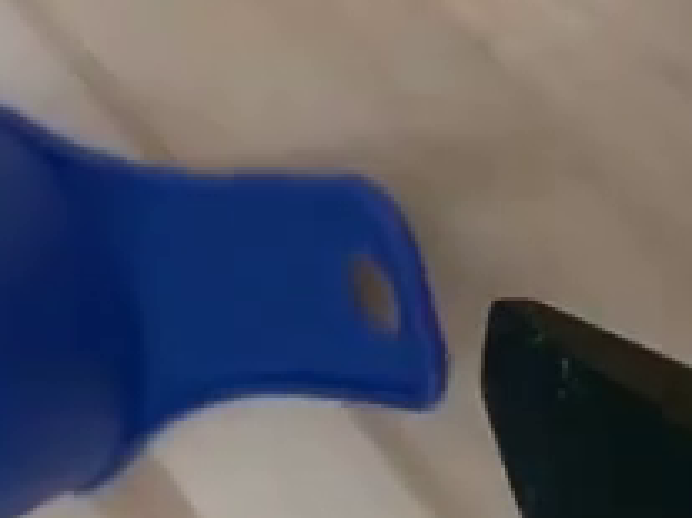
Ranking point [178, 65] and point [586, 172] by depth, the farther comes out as point [178, 65].
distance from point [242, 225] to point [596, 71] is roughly 5.4 cm
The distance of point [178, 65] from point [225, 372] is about 4.7 cm.
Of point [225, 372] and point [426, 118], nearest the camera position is point [426, 118].
